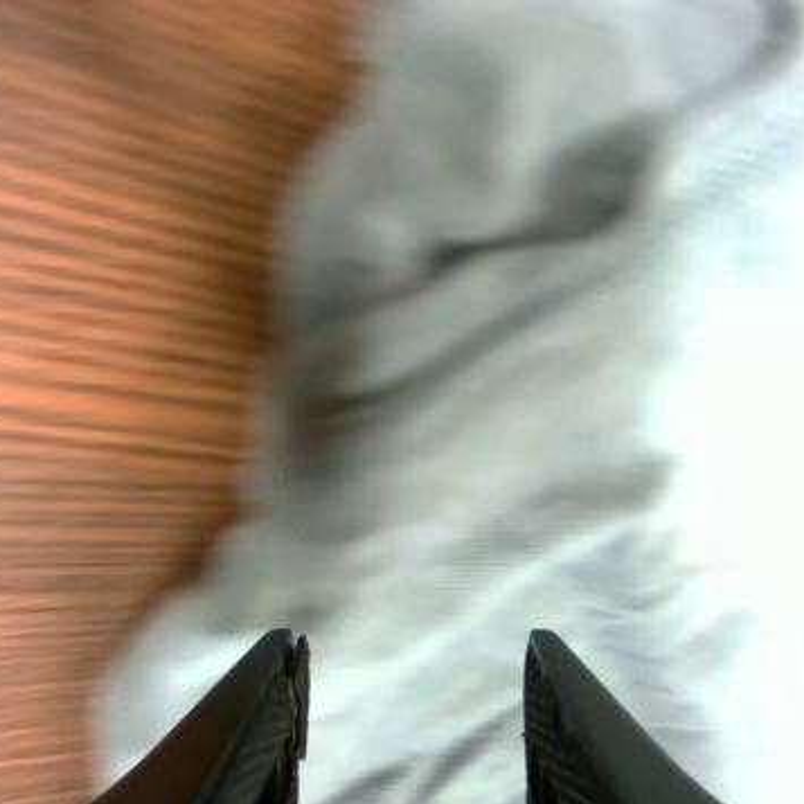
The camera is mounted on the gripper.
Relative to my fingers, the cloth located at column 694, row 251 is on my right.
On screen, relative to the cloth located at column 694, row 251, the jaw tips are lower.
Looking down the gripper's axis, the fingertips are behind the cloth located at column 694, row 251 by 0.06 m.
